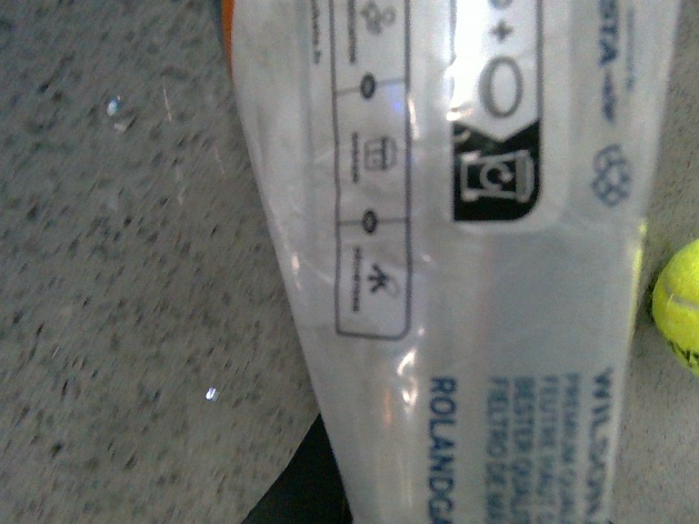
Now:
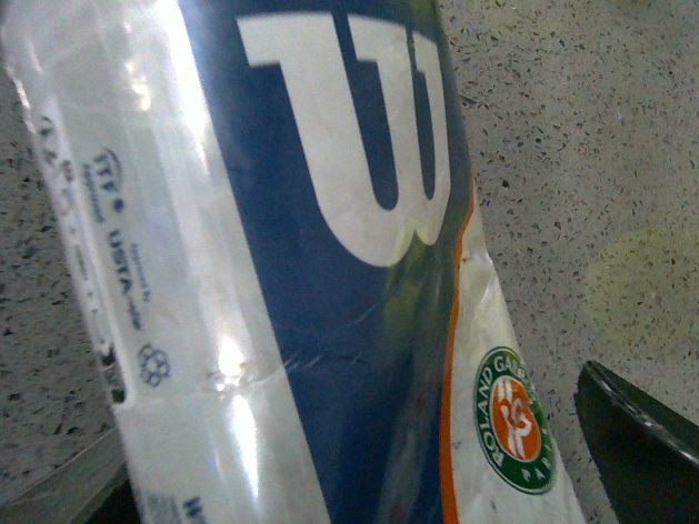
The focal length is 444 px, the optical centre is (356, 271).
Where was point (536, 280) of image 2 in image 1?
hidden
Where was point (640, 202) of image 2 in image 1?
hidden
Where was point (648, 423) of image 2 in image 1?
on the gripper
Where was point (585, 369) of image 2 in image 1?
on the gripper
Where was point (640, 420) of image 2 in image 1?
on the gripper
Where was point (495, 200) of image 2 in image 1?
hidden
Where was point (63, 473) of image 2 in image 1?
on the gripper
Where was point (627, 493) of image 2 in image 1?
on the gripper
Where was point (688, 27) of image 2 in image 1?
out of view
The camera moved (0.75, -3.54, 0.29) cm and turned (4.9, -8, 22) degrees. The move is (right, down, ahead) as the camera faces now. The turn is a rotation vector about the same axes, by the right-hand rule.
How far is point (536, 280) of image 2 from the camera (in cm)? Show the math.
In image 1: hidden, so can't triangulate
Estimated depth: about 14.6 cm
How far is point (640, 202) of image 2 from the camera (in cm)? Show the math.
In image 1: hidden, so can't triangulate
Estimated depth: about 16.8 cm
